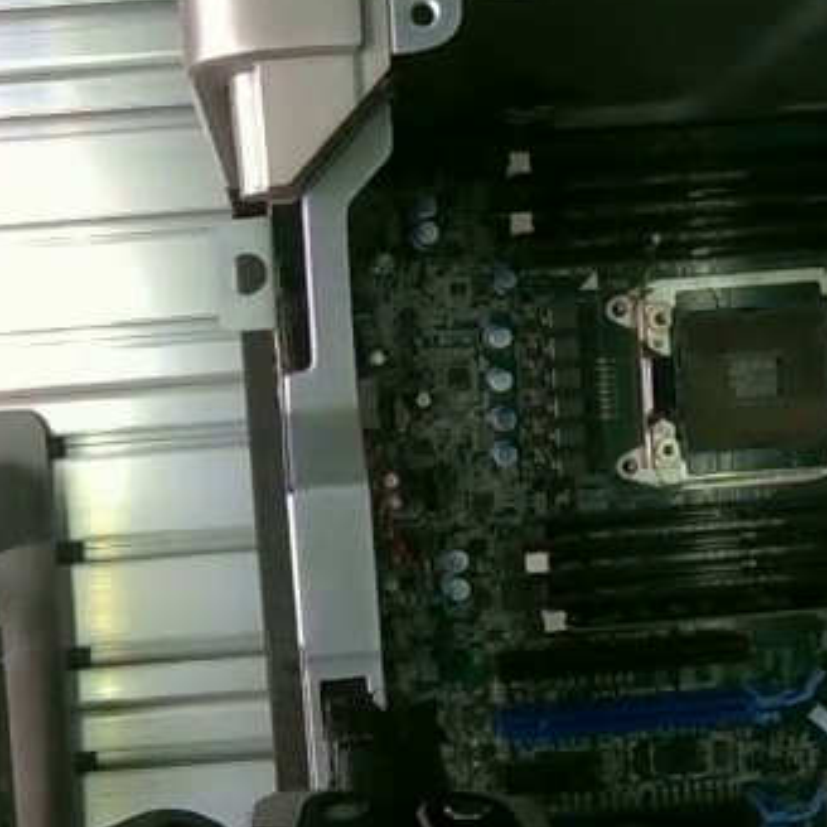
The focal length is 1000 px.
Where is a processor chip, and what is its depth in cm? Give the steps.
Pixel: (755, 366)
Edges: (751, 308), (762, 447)
Span in pixels = sqrt((762 - 751)^2 + (447 - 308)^2) = 139 px
Real span ≈ 4.9 cm
Distance from the camera = focal length * real span / span in pixels = 1000 * 4.9 / 139 = 35.3 cm
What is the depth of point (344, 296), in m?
0.22
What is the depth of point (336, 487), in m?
0.20
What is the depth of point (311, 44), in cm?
20.0
